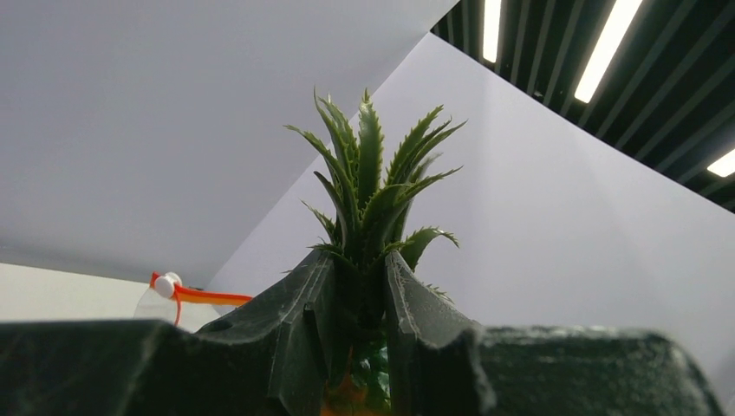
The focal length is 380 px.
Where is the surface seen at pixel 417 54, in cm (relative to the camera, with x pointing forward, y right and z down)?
(107.3, 12.8, -45.3)

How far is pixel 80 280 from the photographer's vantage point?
25.20 inches

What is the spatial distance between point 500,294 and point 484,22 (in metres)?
2.82

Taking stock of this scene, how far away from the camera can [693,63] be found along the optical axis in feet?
5.89

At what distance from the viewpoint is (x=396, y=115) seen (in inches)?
40.11

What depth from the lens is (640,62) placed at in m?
2.05

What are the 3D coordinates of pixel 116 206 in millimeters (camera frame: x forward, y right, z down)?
(679, -467, -10)

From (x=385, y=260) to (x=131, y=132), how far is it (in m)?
0.66

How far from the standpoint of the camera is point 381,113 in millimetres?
1031

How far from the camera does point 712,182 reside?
2.08 meters

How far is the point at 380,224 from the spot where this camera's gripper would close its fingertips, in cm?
2.2

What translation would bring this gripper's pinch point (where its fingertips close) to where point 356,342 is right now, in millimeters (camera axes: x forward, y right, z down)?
(-17, -1, 29)

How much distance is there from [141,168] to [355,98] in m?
0.55

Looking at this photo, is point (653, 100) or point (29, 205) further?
point (653, 100)

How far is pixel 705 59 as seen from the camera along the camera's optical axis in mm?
1734

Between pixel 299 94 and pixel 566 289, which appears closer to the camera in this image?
pixel 566 289

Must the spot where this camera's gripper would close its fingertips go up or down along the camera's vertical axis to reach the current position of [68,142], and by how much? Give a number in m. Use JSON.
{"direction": "up", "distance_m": 0.122}

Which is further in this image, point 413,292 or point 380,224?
point 380,224

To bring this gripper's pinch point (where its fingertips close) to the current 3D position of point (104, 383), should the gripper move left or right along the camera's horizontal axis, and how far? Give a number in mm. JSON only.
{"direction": "left", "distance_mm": 18}

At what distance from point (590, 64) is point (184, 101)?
2.56 meters

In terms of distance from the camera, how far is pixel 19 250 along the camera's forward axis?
596 mm

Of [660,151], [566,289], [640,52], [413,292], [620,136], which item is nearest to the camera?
[413,292]

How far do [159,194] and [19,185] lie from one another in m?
0.21

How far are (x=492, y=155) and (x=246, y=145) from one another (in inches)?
22.79

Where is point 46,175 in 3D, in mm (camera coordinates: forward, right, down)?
(566, -497, -56)

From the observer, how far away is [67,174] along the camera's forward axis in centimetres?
58.6

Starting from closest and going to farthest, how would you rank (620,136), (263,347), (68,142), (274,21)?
(263,347), (68,142), (274,21), (620,136)
